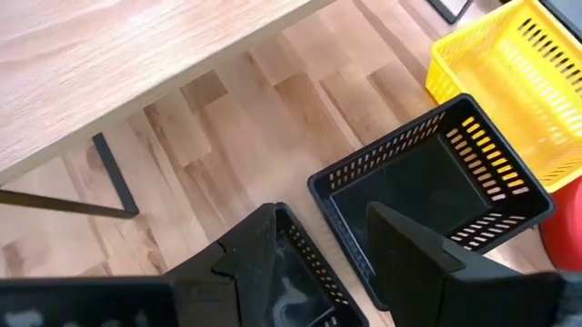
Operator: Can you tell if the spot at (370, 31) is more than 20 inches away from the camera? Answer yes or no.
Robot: No.
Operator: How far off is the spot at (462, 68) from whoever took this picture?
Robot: I'd estimate 12.5 inches.
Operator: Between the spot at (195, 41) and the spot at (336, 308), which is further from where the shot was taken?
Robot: I'd go with the spot at (336, 308).
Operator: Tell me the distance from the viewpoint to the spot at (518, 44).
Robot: 11.8 inches.
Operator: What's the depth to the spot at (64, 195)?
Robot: Maybe 11.8 inches.
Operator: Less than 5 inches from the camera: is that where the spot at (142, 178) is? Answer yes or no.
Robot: No.
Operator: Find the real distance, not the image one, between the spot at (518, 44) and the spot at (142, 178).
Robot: Somewhere around 16.1 inches.
